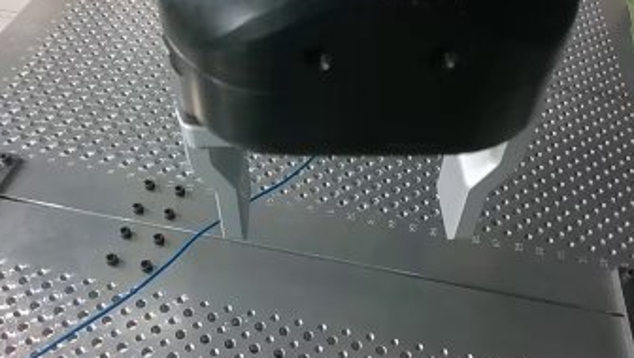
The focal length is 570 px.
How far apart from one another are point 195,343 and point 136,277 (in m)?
0.08

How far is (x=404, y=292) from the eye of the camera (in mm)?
496

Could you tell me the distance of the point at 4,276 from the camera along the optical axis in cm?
46.8

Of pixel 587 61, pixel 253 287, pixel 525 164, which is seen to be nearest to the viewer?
pixel 253 287

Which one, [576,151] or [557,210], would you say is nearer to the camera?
[557,210]

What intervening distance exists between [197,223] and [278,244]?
3.08 inches

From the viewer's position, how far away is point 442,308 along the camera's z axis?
49.0 centimetres

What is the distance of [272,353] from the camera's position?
446 millimetres

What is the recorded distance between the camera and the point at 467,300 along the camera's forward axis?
1.631 ft

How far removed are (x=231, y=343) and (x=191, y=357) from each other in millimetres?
33

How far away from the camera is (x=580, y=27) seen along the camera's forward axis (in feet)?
2.72

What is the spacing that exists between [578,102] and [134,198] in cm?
52.7

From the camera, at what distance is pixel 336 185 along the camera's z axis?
0.58 metres

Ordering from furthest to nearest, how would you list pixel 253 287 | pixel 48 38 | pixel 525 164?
1. pixel 48 38
2. pixel 525 164
3. pixel 253 287

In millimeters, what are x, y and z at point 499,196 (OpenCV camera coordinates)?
(184, 18, 586)

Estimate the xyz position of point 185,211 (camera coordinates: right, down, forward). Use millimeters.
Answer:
(-123, 31, 534)

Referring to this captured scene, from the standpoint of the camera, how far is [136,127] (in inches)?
23.84

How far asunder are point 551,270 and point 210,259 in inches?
12.23

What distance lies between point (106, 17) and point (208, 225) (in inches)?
14.67

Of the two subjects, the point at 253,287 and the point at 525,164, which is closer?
the point at 253,287

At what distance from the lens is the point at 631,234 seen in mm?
569

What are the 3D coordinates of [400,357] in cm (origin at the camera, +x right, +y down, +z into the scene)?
(6.7, 14.3, 45.5)

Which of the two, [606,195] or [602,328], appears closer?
[602,328]
